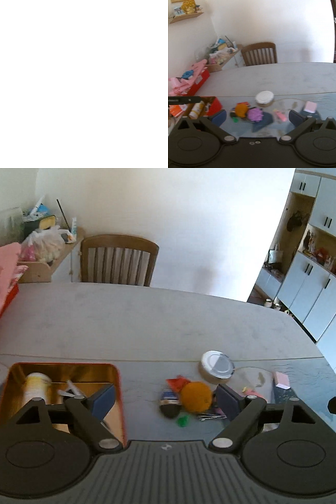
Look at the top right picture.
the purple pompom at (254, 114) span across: 6 centimetres
